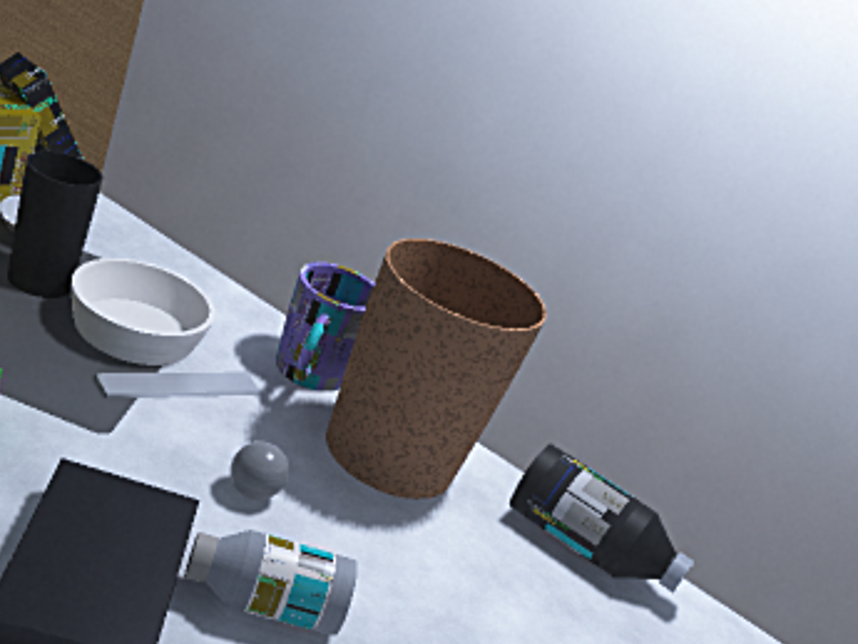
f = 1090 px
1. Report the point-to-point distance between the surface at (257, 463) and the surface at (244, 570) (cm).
12.0
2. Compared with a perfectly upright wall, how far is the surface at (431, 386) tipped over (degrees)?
3
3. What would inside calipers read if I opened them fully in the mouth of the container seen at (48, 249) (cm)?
5.7
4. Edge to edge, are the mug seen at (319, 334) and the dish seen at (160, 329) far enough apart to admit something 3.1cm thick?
yes
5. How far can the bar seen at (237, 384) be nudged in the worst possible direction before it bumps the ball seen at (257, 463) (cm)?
10.0
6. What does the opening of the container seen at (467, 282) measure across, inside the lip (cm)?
12.8
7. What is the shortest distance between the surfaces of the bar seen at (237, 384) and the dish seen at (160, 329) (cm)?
1.4
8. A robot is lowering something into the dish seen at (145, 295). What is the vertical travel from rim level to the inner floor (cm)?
3.3
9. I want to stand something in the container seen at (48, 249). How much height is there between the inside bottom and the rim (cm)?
10.5
